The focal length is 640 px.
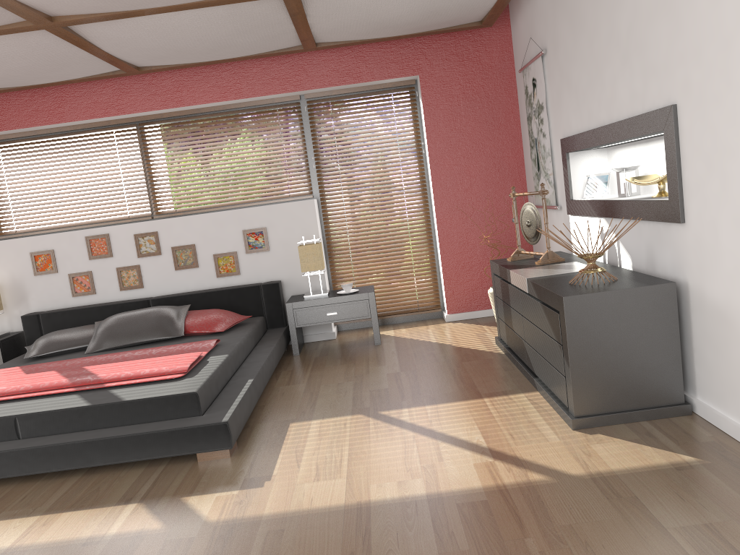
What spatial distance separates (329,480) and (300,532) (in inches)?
16.4

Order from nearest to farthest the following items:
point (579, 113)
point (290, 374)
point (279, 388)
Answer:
point (579, 113) → point (279, 388) → point (290, 374)

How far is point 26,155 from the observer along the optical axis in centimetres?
559

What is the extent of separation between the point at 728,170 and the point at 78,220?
5.07m

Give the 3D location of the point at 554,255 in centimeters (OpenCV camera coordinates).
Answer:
(115, -14, 398)

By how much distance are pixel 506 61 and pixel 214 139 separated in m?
2.57

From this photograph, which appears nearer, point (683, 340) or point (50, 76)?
point (683, 340)

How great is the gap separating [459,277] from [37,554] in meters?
3.88

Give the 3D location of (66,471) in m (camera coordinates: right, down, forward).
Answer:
(-1.51, 0.97, 3.20)

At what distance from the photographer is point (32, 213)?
18.5 feet

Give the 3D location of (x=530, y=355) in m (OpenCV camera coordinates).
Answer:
(0.91, 0.44, 3.63)

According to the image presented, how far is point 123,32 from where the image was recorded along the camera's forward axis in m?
3.97

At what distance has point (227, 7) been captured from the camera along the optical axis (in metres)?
3.79

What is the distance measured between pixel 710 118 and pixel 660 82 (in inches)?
17.4

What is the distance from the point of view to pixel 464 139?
5397 mm

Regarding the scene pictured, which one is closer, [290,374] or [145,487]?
[145,487]

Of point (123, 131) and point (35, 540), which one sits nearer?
point (35, 540)

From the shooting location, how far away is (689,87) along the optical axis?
2608mm

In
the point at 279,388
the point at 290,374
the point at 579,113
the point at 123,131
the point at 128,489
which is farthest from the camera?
the point at 123,131

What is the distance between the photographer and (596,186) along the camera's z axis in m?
4.10

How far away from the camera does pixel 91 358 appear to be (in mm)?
4210

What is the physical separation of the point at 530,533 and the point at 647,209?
175 centimetres

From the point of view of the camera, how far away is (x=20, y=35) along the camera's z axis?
3.83 metres
